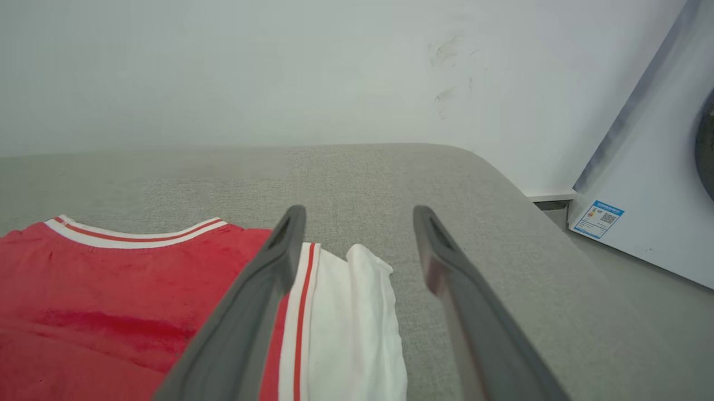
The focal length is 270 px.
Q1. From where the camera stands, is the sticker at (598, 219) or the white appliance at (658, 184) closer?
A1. the white appliance

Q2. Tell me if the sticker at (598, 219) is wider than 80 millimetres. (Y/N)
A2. Y

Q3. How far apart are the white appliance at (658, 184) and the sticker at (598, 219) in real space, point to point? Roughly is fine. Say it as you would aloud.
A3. one hundred fifty-six millimetres

